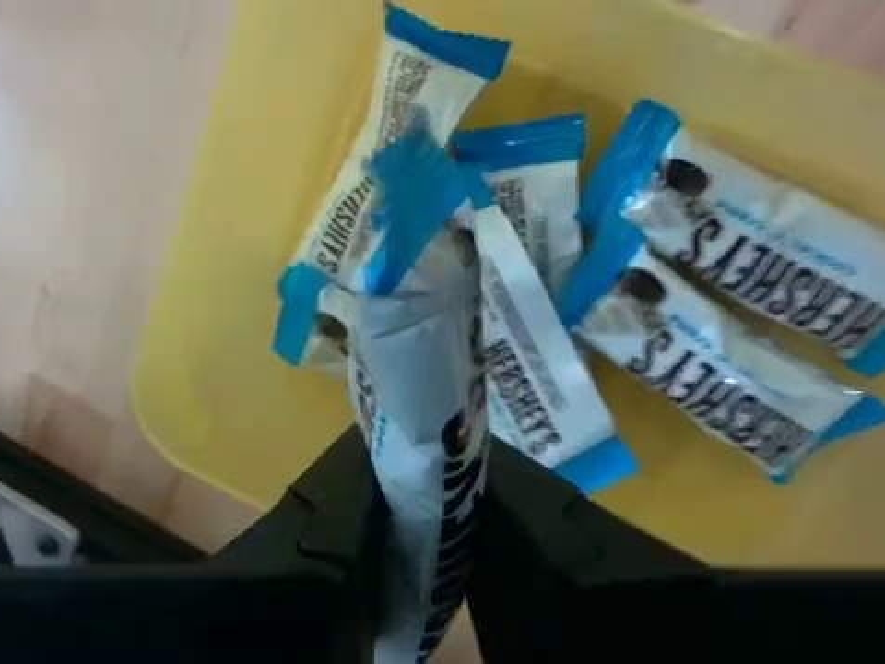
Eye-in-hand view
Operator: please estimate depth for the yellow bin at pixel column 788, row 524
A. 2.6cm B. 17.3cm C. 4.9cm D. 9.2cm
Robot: B. 17.3cm
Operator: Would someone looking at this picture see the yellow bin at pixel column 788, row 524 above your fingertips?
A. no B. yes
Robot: A. no
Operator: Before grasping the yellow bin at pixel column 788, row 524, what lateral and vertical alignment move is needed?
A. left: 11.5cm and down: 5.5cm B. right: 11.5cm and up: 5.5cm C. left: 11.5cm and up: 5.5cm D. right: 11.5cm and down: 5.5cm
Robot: D. right: 11.5cm and down: 5.5cm
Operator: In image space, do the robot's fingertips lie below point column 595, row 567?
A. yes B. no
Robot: B. no
